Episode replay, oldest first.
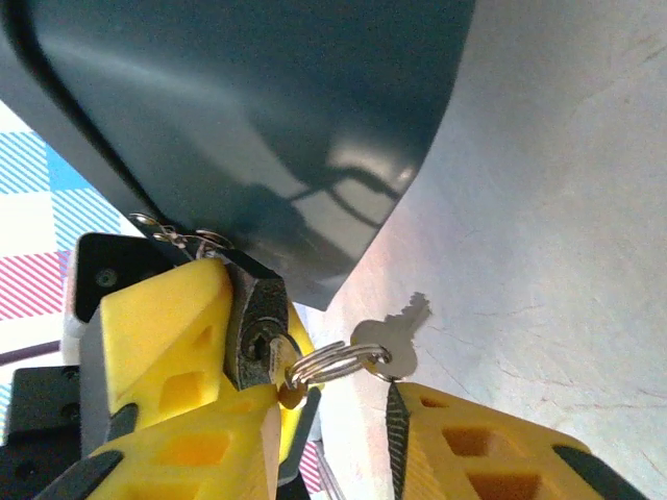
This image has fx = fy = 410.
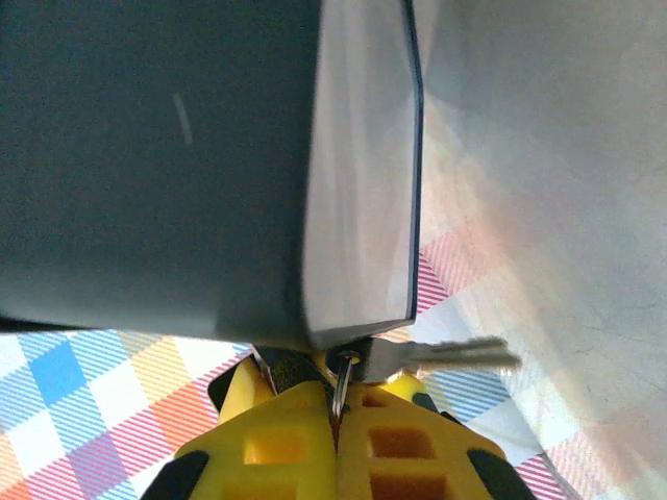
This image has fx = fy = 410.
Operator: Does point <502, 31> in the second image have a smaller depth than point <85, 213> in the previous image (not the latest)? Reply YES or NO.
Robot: YES
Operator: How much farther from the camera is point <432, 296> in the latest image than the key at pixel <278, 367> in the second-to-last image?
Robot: 54.2 cm
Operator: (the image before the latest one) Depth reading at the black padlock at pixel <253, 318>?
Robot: 9.9 cm
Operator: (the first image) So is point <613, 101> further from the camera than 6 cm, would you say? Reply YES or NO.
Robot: YES
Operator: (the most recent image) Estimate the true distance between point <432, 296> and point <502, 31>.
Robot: 54.5 cm
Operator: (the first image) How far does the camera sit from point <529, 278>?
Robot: 14.4 cm
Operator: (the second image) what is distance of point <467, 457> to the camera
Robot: 6.1 cm
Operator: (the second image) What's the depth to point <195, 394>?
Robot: 67.8 cm
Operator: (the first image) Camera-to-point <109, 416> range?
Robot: 8.8 cm
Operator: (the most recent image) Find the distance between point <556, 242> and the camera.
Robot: 17.5 cm
